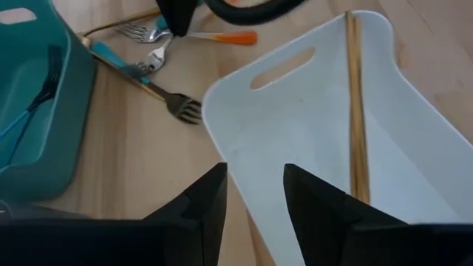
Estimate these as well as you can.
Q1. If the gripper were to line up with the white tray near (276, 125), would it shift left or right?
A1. Right.

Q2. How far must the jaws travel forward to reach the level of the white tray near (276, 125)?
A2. 12.4 cm.

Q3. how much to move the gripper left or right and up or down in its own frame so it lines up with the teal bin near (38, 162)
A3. Left 17.6 cm / down 3.3 cm.

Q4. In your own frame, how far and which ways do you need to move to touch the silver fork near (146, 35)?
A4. Left 12.4 cm / up 7.1 cm / forward 22.3 cm.

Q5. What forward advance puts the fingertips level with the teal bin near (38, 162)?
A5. 8.0 cm.

